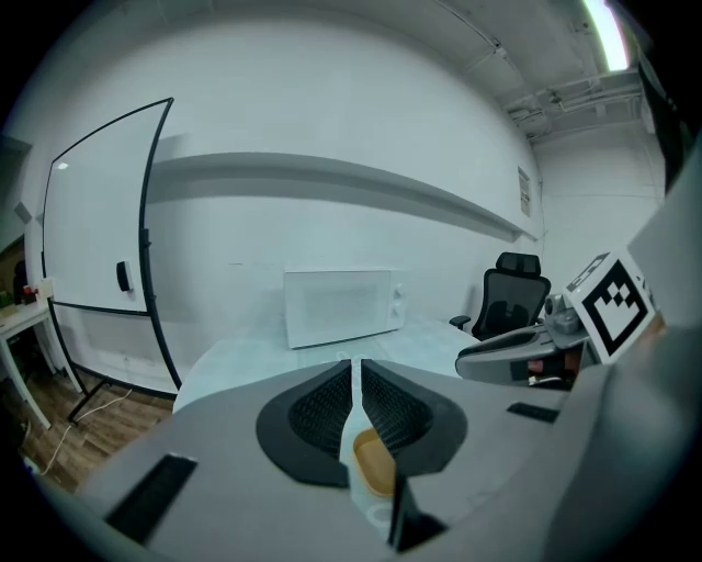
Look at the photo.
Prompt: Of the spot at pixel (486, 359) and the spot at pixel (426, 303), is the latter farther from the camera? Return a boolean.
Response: True

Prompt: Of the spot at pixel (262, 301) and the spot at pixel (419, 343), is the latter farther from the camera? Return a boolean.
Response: False

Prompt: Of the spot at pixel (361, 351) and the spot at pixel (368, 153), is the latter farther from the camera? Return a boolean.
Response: True

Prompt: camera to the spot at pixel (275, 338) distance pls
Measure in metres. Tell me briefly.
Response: The camera sees the spot at pixel (275, 338) at a depth of 0.546 meters.

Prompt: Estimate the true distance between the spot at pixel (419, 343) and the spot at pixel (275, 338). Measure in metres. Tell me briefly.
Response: The spot at pixel (419, 343) and the spot at pixel (275, 338) are 0.523 meters apart.

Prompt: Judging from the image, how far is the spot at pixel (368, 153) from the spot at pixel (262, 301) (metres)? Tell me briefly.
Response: The distance from the spot at pixel (368, 153) to the spot at pixel (262, 301) is 0.905 meters.

